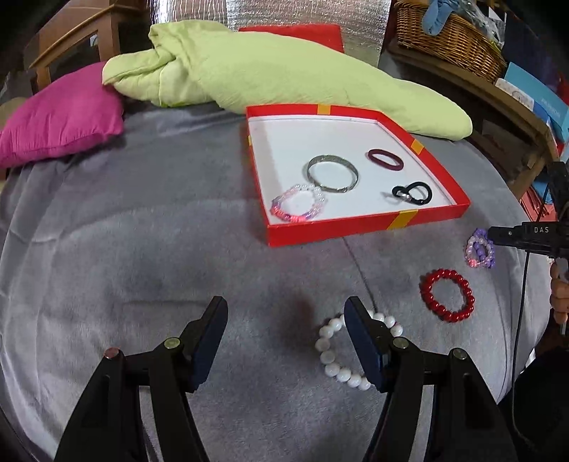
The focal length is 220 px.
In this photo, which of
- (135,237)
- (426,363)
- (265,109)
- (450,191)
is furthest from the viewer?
(265,109)

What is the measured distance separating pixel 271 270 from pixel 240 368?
0.081m

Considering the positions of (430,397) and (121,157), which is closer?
(430,397)

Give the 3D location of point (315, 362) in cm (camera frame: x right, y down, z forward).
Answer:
(2.2, 8.2, 13.4)

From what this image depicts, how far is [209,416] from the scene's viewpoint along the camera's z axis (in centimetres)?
10.6

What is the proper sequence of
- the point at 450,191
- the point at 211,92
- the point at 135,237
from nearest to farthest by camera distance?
the point at 135,237, the point at 450,191, the point at 211,92

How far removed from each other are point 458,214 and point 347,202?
0.162 metres

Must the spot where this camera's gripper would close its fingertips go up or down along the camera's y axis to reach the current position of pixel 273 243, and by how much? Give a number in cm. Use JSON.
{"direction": "up", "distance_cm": 3.5}

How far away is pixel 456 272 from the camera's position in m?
0.170

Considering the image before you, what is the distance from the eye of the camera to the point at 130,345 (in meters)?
0.126

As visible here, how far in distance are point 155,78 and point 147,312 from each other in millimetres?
378

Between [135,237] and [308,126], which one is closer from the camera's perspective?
[135,237]

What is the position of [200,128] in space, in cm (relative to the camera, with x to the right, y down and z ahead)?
(-15.5, -21.4, 34.2)

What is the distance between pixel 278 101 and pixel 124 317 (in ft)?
1.240

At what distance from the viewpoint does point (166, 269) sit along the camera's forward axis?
169 mm

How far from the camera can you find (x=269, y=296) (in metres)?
0.162

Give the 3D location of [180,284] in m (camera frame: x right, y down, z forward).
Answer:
(-0.085, 0.033, 0.162)

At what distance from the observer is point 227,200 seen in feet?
0.722

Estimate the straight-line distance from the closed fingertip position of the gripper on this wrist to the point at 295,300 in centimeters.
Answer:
3.3

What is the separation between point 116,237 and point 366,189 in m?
0.285

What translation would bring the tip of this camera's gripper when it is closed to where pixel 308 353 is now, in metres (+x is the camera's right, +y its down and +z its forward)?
(0.017, 0.041, 0.007)

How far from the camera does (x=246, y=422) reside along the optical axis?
0.352 feet

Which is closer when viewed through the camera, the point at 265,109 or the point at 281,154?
the point at 281,154

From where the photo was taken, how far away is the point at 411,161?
290 mm

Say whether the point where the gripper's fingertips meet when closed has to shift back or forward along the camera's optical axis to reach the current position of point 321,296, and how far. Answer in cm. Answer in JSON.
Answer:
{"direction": "forward", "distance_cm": 3.3}

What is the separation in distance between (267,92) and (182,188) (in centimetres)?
22.4

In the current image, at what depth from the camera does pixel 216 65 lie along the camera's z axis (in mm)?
248
